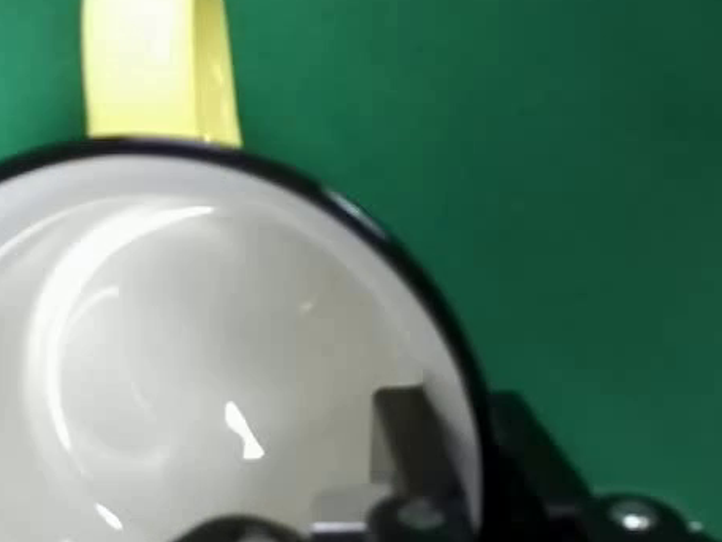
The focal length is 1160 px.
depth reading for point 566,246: 0.246 metres.
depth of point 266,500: 0.208 metres.
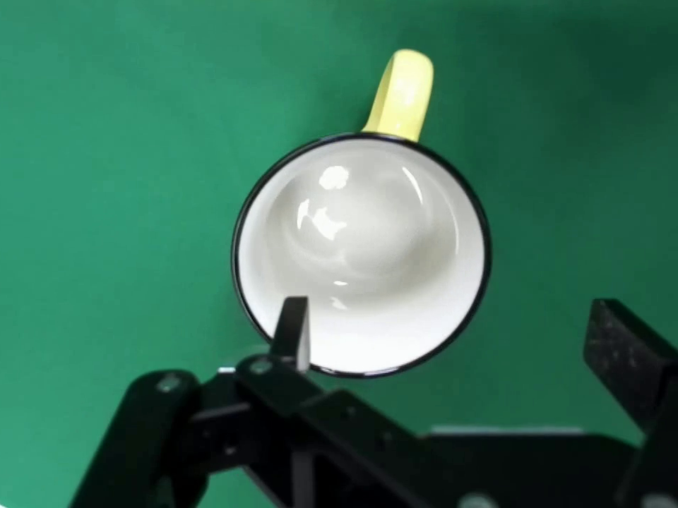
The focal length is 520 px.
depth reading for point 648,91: 0.246 metres.
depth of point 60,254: 0.276 metres.
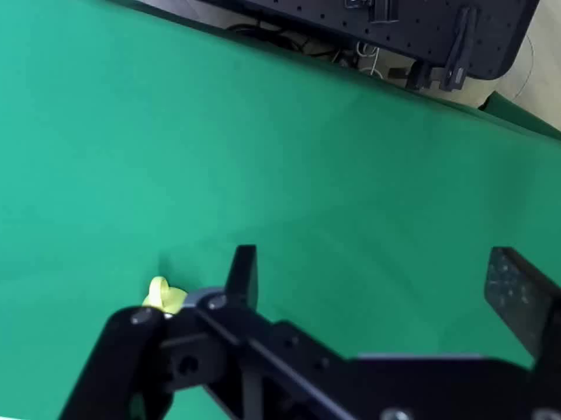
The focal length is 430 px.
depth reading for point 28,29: 0.547 metres.
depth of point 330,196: 0.651 metres.
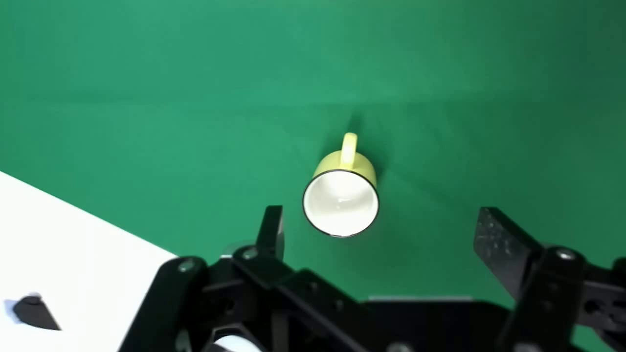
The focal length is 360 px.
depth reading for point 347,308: 0.084 metres.
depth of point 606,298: 0.111 metres.
